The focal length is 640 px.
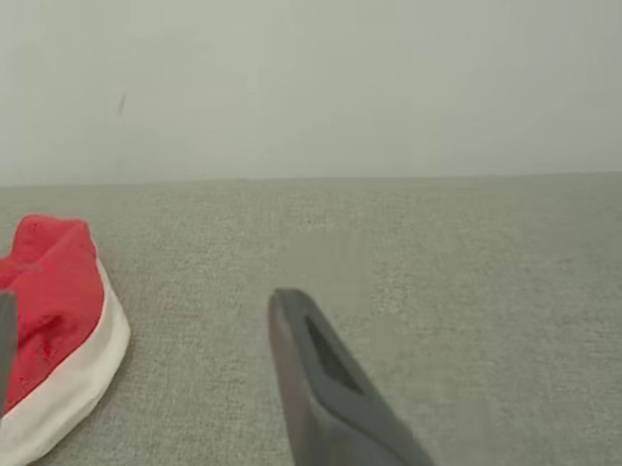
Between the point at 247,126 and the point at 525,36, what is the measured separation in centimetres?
21.9

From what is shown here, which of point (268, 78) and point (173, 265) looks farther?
point (268, 78)

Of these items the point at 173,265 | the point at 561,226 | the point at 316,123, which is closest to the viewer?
the point at 173,265

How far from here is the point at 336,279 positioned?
0.30 m

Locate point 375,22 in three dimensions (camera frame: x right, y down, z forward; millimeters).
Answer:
(47, -160, 510)

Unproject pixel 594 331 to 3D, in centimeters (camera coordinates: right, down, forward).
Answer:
(10.7, 3.8, 27.5)

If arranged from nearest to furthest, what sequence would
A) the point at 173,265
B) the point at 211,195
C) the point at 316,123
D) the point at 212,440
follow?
the point at 212,440, the point at 173,265, the point at 211,195, the point at 316,123

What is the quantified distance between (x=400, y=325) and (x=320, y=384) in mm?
188

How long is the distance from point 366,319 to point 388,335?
0.46 inches

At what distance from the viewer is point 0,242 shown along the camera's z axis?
328 mm

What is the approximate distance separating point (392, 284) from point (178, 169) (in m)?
0.33

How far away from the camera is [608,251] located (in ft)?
1.07

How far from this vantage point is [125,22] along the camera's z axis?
1.664 ft

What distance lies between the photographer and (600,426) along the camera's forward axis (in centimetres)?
23.3

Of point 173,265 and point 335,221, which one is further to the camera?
point 335,221

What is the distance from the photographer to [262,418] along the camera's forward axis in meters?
0.23

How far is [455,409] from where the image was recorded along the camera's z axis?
0.23m

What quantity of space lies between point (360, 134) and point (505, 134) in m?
0.11

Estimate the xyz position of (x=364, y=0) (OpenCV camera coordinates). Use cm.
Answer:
(3.8, -17.5, 50.2)

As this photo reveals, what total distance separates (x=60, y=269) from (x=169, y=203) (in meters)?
0.15

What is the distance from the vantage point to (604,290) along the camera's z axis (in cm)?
29.8

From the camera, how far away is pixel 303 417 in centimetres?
8.9

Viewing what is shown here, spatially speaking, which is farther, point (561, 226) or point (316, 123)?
point (316, 123)
